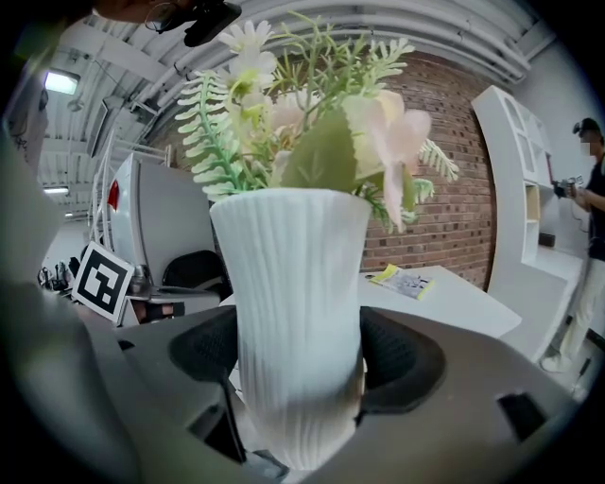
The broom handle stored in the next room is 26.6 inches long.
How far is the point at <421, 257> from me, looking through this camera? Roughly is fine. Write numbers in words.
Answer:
seventy-two centimetres
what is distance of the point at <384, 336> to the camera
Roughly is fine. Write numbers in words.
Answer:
five centimetres
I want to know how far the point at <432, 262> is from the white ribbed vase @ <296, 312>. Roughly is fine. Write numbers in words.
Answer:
one hundred four centimetres
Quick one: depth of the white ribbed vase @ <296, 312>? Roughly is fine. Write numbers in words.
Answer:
five centimetres
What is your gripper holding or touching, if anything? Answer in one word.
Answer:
Vase
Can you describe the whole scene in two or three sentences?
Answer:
A white ribbed vase with pale flowers and green leaves is right in front of me, between the gripper's jaws. Behind it are a white table with a printed booklet on it, a brick wall and white shelves, with a black-and-white square marker on the left. A person in a dark top and light trousers stands at the right edge, holding a dark device.
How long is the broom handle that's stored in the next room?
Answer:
It is 26.6 inches long.
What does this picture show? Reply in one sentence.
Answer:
A white ribbed vase of flowers and greenery stands between the dark jaws of my gripper, in a room with a brick wall.
